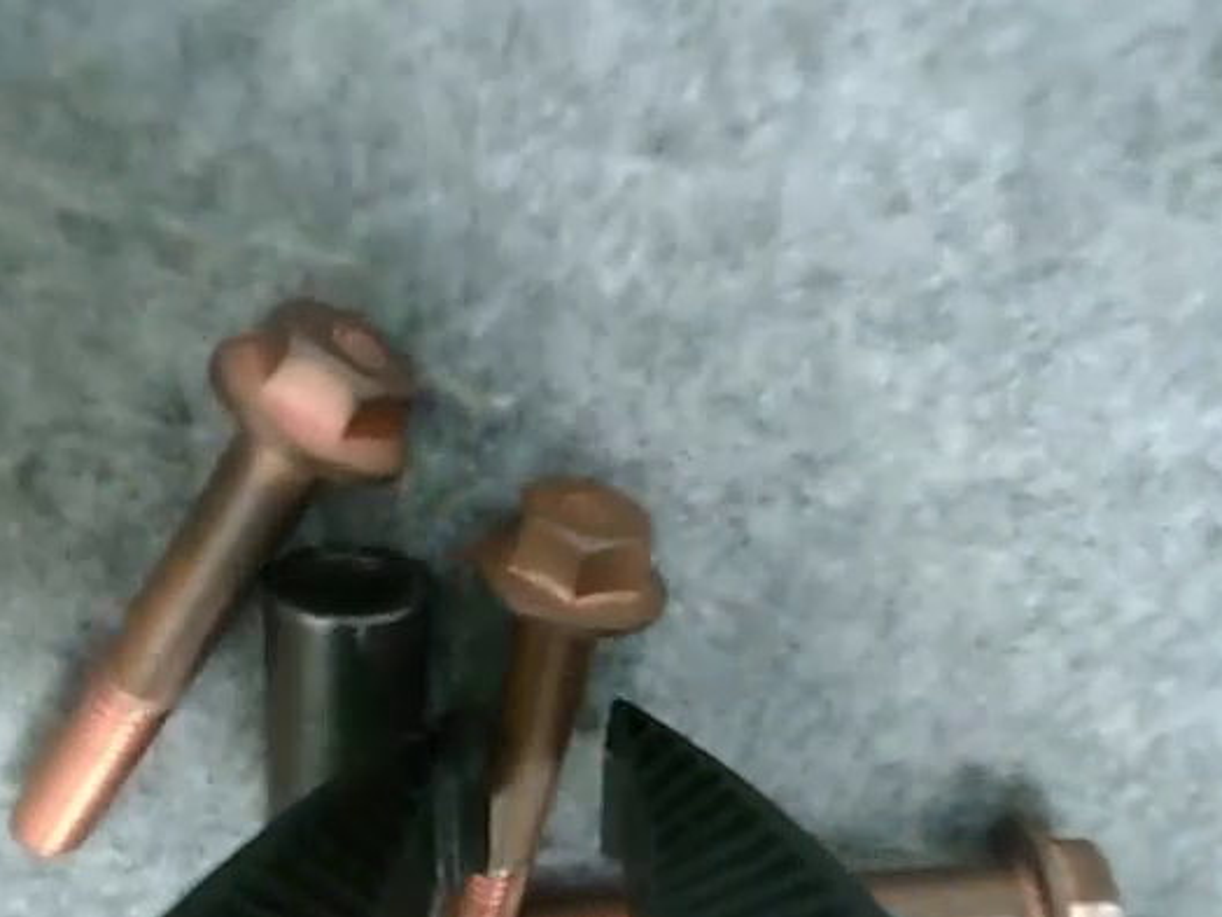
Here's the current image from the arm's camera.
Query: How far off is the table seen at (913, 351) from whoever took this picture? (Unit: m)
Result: 0.112 meters
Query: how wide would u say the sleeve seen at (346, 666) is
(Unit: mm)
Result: 17 millimeters
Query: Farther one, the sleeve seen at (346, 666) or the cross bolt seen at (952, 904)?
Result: the cross bolt
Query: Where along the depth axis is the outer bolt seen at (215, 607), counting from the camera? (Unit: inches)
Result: 4.4 inches
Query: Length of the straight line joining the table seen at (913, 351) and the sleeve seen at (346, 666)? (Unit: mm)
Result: 68 millimeters
